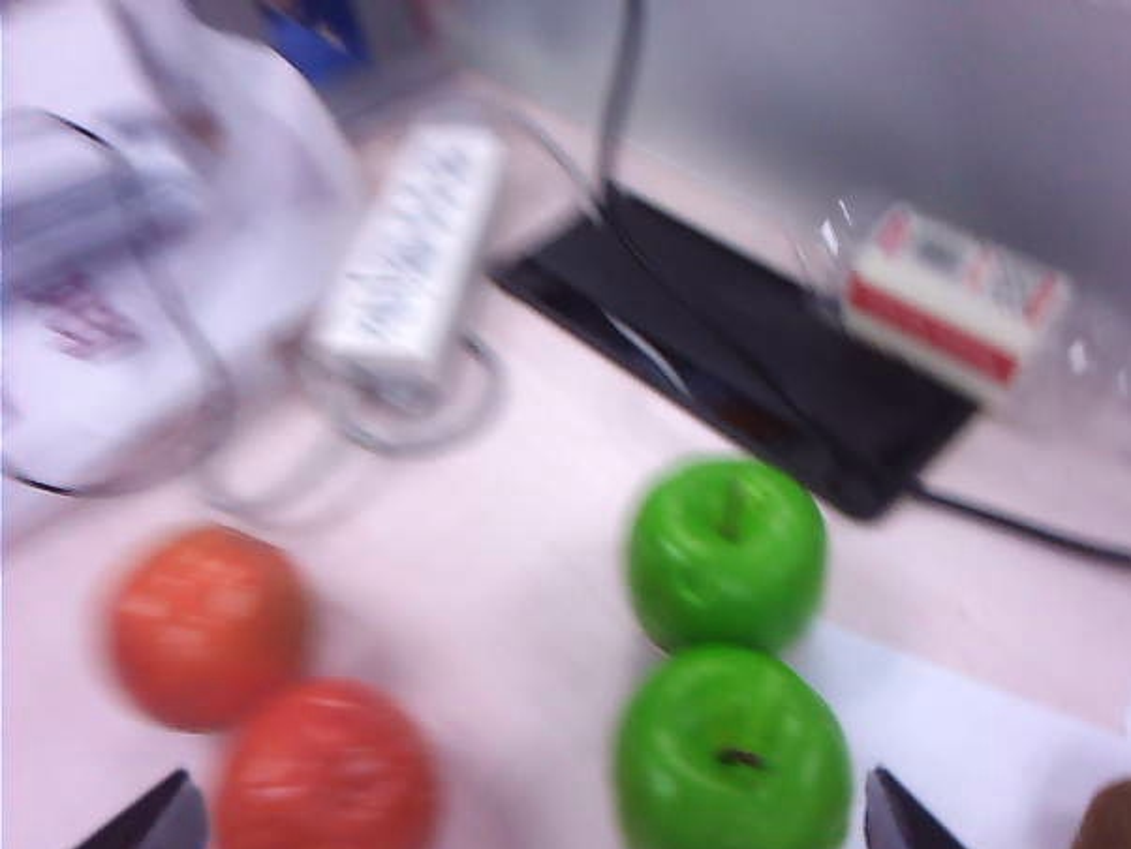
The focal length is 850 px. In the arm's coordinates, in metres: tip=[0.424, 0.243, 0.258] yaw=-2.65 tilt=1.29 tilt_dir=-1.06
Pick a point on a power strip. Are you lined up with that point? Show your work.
Power strip: pixel (404, 254)
Where the gripper would land if lowered straight down: below the picture
Error right in the picture ≈ -0.121 m
Error up in the picture ≈ 0.342 m
Picture right, in the arm's axes = (cos(yaw), sin(yaw)) = (cos(-2.65), sin(-2.65)) = (-0.882, -0.472)
Picture up, in the arm's axes = (-sin(yaw), cos(yaw)) = (0.472, -0.882)
Move = error right · picture right + error up · picture up = -0.121 · (-0.882, -0.472) + 0.342 · (0.472, -0.882) = (0.268, -0.245) m
Target = tip + move = (0.424, 0.243) + (0.268, -0.245) = (0.692, -0.002) m
Distance to move = √(0.268² + (-0.245)²) = 0.363 m
Lined up (within 0.02 m)? 0.363 ≥ 0.02, so no
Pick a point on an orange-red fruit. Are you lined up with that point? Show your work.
Orange-red fruit: pixel (324, 791)
Where the gripper would land if lowered straight down: below the picture
Error right in the picture ≈ -0.089 m
Error up in the picture ≈ 0.058 m
Picture right, in the arm's axes = (cos(yaw), sin(yaw)) = (cos(-2.65), sin(-2.65)) = (-0.882, -0.472)
Picture up, in the arm's axes = (-sin(yaw), cos(yaw)) = (0.472, -0.882)
Move = error right · picture right + error up · picture up = -0.089 · (-0.882, -0.472) + 0.058 · (0.472, -0.882) = (0.106, -0.009) m
Target = tip + move = (0.424, 0.243) + (0.106, -0.009) = (0.530, 0.234) m
Distance to move = √(0.106² + (-0.009)²) = 0.106 m
Lined up (within 0.02 m)? 0.106 ≥ 0.02, so no
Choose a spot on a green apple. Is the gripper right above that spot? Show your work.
Green apple: pixel (733, 771)
Where the gripper would land if lowered straight down: below the picture
Error right in the picture ≈ 0.033 m
Error up in the picture ≈ 0.064 m
Picture right, in the arm's axes = (cos(yaw), sin(yaw)) = (cos(-2.65), sin(-2.65)) = (-0.882, -0.472)
Picture up, in the arm's axes = (-sin(yaw), cos(yaw)) = (0.472, -0.882)
Move = error right · picture right + error up · picture up = 0.033 · (-0.882, -0.472) + 0.064 · (0.472, -0.882) = (0.001, -0.072) m
Target = tip + move = (0.424, 0.243) + (0.001, -0.072) = (0.425, 0.171) m
Distance to move = √(0.001² + (-0.072)²) = 0.072 m
Lined up (within 0.02 m)? 0.072 ≥ 0.02, so no
